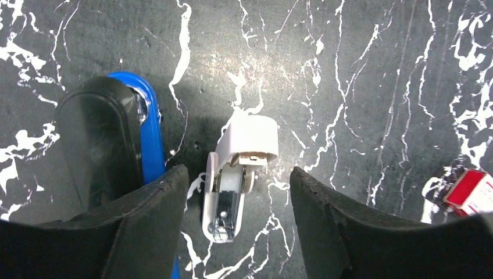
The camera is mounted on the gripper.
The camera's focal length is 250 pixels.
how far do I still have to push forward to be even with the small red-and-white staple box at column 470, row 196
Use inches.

Approx. 0.7 in.

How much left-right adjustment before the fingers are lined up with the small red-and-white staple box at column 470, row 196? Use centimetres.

About 19.7 cm to the right, I think.

